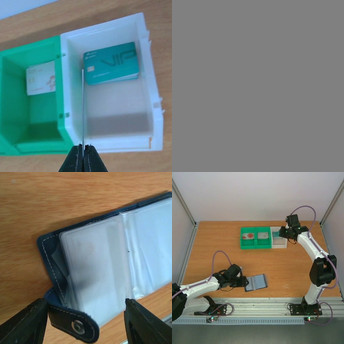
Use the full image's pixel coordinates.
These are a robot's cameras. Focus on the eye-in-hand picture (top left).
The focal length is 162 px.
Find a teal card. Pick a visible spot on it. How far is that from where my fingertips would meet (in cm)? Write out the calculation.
Where the fingertips would meet: pixel (83, 154), depth ≈ 9.5 cm
Teal card: pixel (112, 64), depth ≈ 26.2 cm
Ahead = object depth - fingertip depth = 26.2 - 9.5 = 16.7 cm
Right of the fingertips ≈ 4.8 cm
Down from the fingertips ≈ -8.7 cm
Total distance = sqrt(ahead^2 + right^2 + down^2) = sqrt(16.7^2 + 4.8^2 + (-8.7)^2) = 19.4 cm
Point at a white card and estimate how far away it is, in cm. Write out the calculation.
Location: (40, 78)
Edges: (40, 64), (41, 94)
Apparent span = sqrt((41 - 40)^2 + (94 - 64)^2) = 30 px
True span ≈ 5.9 cm
Distance = focal length * true span / apparent span = 162 * 5.9 / 30 = 31.9 cm
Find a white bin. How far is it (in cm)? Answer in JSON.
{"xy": [154, 106], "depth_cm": 18.5}
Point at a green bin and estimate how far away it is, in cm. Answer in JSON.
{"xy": [14, 147], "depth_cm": 26.8}
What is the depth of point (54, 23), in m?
0.350
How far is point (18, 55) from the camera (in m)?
0.277
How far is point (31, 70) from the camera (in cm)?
31.5
